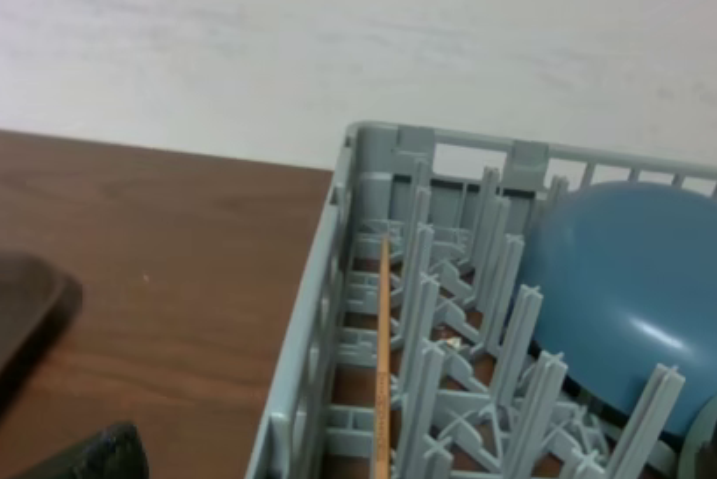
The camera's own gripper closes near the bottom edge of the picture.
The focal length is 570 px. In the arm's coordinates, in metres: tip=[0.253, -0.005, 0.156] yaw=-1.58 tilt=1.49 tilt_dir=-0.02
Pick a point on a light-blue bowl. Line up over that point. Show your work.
Light-blue bowl: pixel (677, 286)
Spot straight below the gripper: below the picture
Error right in the picture ≈ 0.144 m
Error up in the picture ≈ 0.188 m
Picture right, in the arm's axes = (cos(yaw), sin(yaw)) = (cos(-1.58), sin(-1.58)) = (-0.009, -1.000)
Picture up, in the arm's axes = (-sin(yaw), cos(yaw)) = (1.000, -0.009)
Move = error right * picture right + error up * picture up = 0.144 * (-0.009, -1.000) + 0.188 * (1.000, -0.009) = (0.187, -0.146) m
Goal = tip + move = (0.253, -0.005) + (0.187, -0.146) = (0.440, -0.151) m
Length of the move = sqrt(0.187^2 + (-0.146)^2) = 0.237 m
Lined up already (within 0.02 m)? 0.237 >= 0.02, so no
